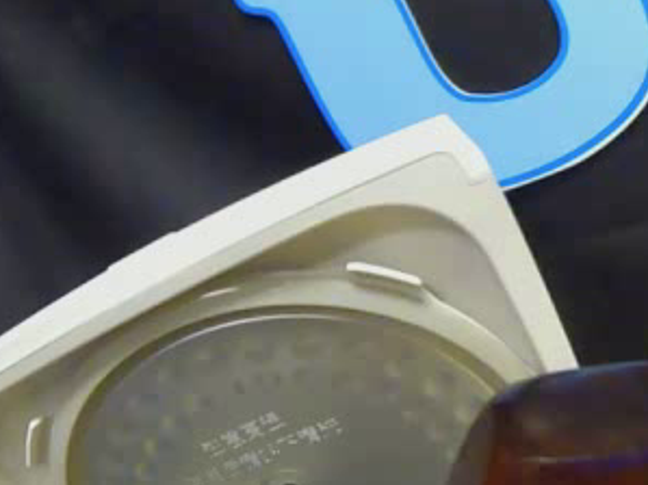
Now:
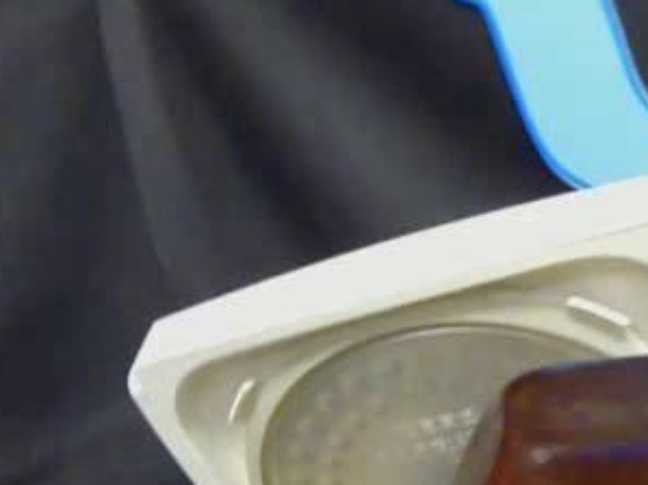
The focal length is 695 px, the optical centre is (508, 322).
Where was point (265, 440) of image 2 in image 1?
[70, 481]
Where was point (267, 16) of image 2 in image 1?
[64, 60]
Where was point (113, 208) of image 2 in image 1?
out of view
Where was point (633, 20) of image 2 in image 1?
[424, 6]
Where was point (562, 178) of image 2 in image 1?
hidden
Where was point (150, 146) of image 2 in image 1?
out of view
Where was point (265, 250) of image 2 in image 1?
hidden
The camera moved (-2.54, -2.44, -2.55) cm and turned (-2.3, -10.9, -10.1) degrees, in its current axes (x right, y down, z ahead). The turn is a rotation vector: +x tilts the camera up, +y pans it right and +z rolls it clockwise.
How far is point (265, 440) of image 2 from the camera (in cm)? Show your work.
In image 1: (70, 481)
Lens distortion: too large to triangulate
Depth by eye ≈ 26.3 cm
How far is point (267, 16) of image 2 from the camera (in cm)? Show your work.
In image 1: (64, 60)
Lens distortion: too large to triangulate
Depth by eye ≈ 61.8 cm
